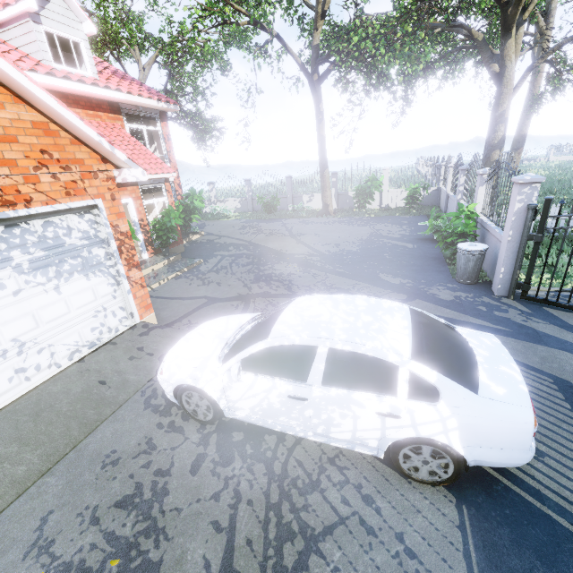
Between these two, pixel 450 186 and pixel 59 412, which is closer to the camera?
pixel 59 412

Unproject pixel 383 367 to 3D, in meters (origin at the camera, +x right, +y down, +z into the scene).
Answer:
(1.33, 1.11, 3.93)

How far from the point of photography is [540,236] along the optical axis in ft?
18.6

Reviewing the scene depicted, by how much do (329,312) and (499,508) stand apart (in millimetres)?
2443

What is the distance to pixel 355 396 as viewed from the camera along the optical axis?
2.88 m

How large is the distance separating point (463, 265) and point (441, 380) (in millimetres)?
5610

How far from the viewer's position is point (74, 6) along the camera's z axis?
32.3 feet

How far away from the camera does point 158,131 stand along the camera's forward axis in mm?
14625

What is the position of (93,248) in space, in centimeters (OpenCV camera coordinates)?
(-353, -70, 525)

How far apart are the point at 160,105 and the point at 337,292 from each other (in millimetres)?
12332

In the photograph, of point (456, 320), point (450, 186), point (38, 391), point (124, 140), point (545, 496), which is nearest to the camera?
point (545, 496)

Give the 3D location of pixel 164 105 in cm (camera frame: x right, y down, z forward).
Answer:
(-567, -840, 1328)

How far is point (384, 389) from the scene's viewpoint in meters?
3.46

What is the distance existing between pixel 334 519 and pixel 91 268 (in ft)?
17.6

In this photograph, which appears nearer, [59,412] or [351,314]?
[351,314]

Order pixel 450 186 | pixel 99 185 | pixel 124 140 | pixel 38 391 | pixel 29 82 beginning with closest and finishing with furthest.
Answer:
pixel 29 82 < pixel 38 391 < pixel 99 185 < pixel 124 140 < pixel 450 186

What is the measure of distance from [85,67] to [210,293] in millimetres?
10495

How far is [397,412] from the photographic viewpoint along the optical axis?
2.74m

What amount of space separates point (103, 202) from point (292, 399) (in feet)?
16.0

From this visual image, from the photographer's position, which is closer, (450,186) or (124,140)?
(124,140)

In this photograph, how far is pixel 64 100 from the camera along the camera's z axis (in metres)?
9.93

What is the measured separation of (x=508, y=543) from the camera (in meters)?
2.47

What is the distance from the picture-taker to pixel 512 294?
635cm
